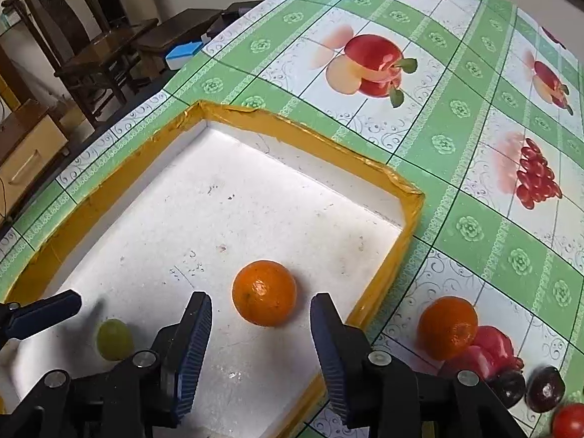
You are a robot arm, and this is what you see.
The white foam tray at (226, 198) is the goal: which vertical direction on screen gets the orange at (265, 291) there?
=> up
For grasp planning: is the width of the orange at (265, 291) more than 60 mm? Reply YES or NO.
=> NO
